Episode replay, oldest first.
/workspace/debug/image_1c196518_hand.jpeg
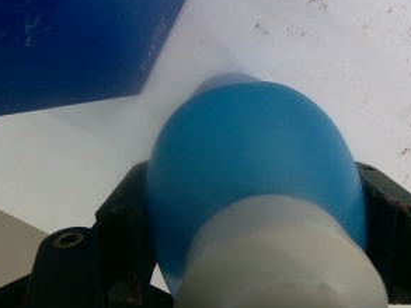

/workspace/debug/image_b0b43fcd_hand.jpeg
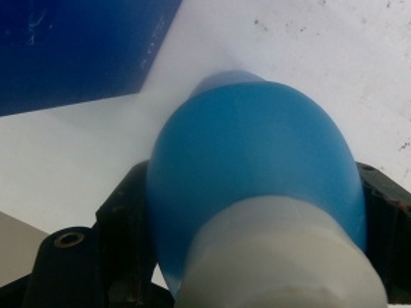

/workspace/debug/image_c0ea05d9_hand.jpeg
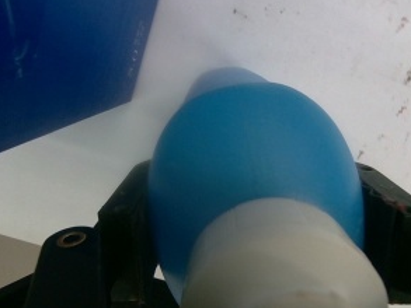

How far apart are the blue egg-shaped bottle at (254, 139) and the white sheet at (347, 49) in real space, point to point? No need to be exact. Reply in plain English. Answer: My estimate is 18cm.
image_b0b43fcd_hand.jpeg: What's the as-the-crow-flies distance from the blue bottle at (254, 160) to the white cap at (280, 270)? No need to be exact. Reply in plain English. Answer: roughly 3cm
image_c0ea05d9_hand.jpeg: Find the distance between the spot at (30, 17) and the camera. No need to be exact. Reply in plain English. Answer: It's roughly 7cm from the lens.
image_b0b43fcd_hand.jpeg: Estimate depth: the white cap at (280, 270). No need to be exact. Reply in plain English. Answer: I'd say 5cm.
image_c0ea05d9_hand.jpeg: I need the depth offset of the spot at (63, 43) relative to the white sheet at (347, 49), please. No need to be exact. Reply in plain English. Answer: Looks like -12cm.
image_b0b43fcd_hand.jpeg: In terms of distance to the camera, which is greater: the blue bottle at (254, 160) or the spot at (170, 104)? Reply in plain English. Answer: The spot at (170, 104), by depth.
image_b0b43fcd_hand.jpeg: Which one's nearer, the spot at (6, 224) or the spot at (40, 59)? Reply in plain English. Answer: The spot at (40, 59), by the look of it.
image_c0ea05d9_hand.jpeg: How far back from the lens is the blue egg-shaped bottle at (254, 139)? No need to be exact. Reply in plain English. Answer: The camera is 8cm from the blue egg-shaped bottle at (254, 139).
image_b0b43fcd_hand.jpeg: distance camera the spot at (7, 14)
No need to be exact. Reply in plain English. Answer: Around 7cm.
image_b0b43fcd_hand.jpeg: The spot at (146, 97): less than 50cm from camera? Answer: Yes
